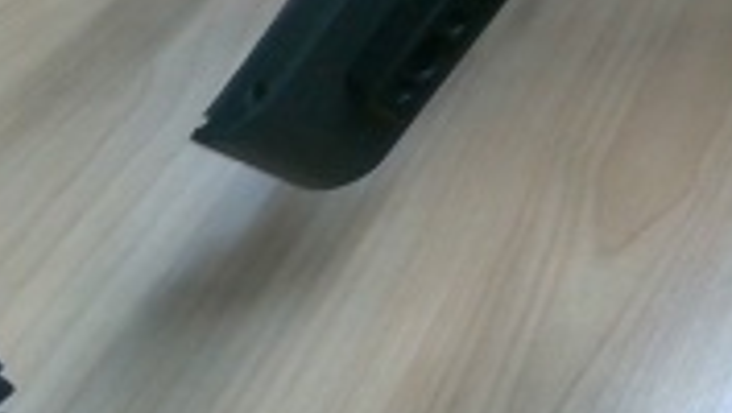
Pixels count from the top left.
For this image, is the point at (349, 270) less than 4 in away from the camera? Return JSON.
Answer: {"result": false}
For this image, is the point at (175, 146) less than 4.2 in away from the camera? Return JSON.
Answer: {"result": false}
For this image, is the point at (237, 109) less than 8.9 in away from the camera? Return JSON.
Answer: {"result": true}
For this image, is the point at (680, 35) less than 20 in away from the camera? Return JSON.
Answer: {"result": true}
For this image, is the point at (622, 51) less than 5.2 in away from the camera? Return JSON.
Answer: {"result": false}
